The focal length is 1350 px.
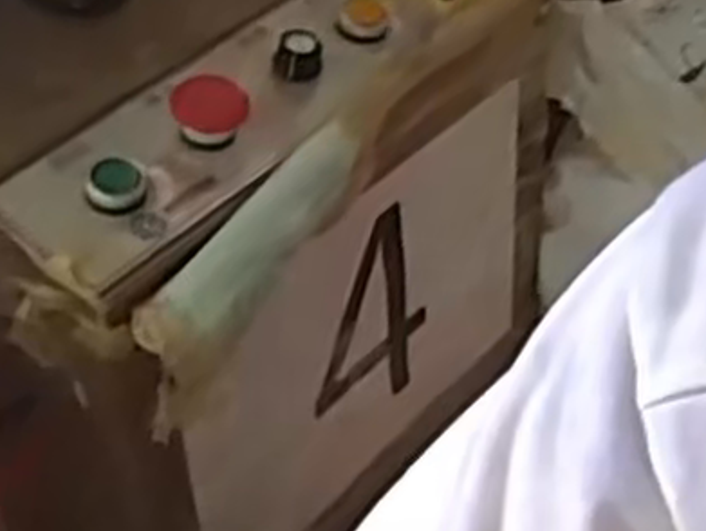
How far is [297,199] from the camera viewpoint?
654mm

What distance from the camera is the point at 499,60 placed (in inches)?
30.35

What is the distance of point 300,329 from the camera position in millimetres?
969

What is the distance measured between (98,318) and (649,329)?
1.375 feet

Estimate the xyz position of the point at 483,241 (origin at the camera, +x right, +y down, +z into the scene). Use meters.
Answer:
(0.086, -0.016, 0.891)

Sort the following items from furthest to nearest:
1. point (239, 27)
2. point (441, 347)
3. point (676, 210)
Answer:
1. point (441, 347)
2. point (239, 27)
3. point (676, 210)

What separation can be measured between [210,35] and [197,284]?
17.1 cm

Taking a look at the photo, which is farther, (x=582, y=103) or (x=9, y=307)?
(x=582, y=103)

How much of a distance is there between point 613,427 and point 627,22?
714mm

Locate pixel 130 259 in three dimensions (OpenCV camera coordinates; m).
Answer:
(-0.102, -0.003, 0.621)

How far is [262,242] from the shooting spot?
2.081ft

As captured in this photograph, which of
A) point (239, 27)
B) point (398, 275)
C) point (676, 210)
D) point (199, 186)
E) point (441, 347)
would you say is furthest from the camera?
point (441, 347)

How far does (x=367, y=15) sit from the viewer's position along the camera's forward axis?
28.61 inches

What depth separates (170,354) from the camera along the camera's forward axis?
61.4 centimetres

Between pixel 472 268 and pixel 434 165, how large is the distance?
7.3 centimetres

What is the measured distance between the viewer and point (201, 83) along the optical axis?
656 mm

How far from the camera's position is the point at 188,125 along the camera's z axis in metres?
0.652

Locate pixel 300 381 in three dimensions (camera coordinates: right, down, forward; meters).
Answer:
(-0.038, 0.085, 0.987)

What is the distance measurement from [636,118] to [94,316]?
1.370 feet

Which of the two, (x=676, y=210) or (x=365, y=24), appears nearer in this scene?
(x=676, y=210)

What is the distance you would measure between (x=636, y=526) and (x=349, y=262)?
73.6 centimetres

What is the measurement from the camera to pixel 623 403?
0.222m
